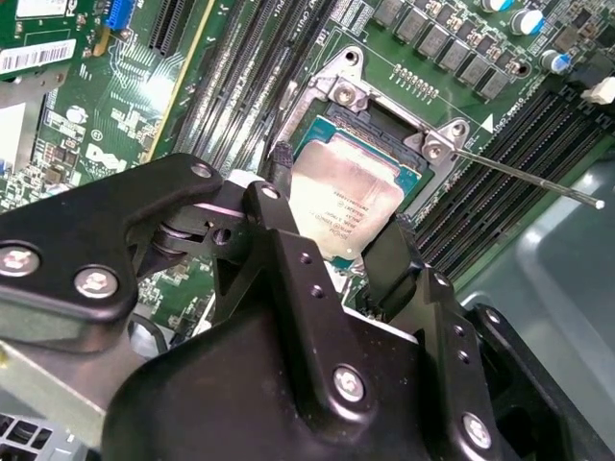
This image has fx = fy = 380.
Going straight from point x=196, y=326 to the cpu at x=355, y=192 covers 145 mm.
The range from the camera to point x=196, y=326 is 234 mm.
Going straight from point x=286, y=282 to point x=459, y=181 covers 129 mm.
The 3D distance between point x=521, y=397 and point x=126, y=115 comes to 180 mm.
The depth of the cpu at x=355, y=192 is 142 mm.
